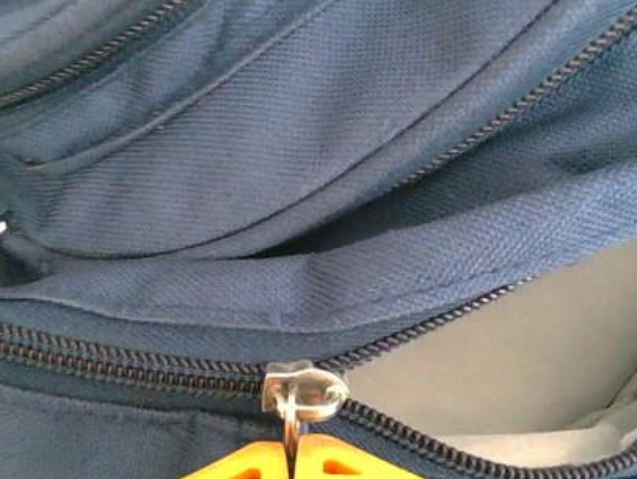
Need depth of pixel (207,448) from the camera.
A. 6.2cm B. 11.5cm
B.
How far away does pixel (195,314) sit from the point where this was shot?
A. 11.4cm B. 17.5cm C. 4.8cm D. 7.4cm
A.
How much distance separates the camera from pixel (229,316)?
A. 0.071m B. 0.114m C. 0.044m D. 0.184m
B.
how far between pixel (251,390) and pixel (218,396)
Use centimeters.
0.7cm
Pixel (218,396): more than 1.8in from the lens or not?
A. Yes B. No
A.
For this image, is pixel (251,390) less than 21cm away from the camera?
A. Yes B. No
A.
